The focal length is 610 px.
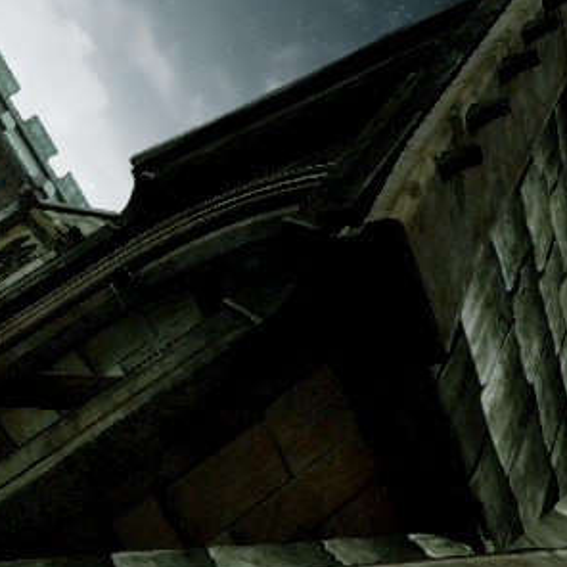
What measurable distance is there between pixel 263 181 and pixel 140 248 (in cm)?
110

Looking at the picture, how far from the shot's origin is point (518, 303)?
4266 mm

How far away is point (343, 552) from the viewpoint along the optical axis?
136 inches

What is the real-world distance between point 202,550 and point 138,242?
8.43ft

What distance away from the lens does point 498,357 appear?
3998 millimetres

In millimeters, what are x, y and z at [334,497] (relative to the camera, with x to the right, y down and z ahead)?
(247, 1200, 3561)

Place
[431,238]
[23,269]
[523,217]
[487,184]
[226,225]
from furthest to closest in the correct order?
[23,269] > [226,225] > [523,217] > [487,184] > [431,238]

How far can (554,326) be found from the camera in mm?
4952

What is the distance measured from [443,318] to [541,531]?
7.42 feet

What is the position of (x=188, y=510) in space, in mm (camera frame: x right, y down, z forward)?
(-499, 1152, 3065)

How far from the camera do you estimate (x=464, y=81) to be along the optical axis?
11.7 ft

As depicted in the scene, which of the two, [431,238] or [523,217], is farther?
[523,217]

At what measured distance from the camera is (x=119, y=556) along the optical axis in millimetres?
2827

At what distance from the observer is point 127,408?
2.68 m

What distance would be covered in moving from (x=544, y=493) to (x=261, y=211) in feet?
9.16

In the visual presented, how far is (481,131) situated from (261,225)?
170cm

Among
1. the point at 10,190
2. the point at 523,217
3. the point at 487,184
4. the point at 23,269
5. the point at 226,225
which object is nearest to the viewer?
the point at 487,184

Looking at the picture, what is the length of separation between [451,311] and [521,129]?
163 cm

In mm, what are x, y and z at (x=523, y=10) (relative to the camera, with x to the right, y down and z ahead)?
(1432, -1703, 4232)

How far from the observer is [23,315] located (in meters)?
4.53

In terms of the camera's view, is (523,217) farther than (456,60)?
Yes

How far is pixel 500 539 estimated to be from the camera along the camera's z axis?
3.95 m
